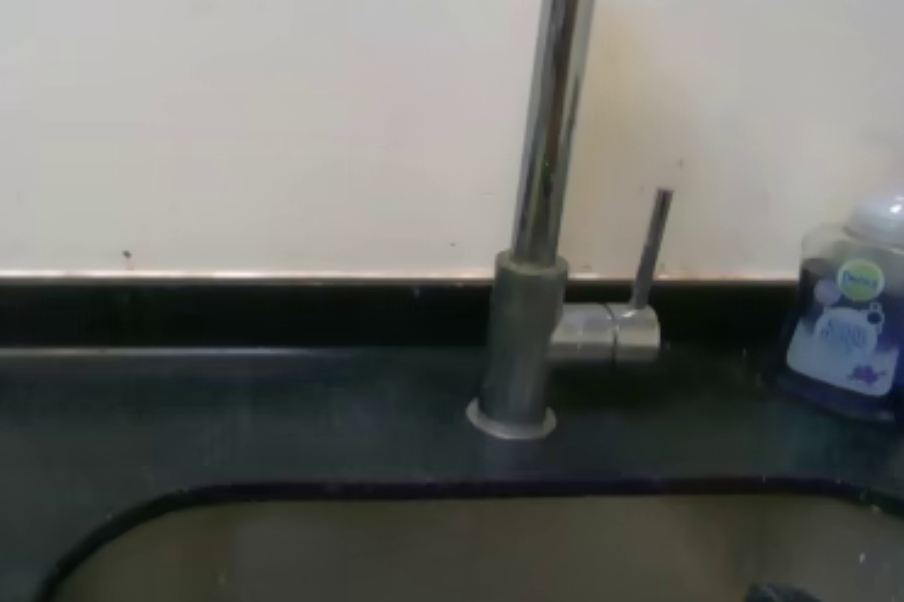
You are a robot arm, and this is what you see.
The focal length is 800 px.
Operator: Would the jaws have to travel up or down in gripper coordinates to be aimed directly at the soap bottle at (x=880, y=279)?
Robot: down
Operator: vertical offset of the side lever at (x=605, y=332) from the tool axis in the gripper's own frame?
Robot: 0.129m down
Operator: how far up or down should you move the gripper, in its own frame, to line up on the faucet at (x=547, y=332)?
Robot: 0.121m down
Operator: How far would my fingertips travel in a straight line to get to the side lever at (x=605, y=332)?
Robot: about 0.351m
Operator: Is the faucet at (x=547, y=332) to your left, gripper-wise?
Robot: no
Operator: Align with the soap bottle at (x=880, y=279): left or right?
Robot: right
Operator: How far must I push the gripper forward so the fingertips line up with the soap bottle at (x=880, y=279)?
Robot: about 0.321m
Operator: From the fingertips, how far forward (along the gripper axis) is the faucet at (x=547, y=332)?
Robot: about 0.285m
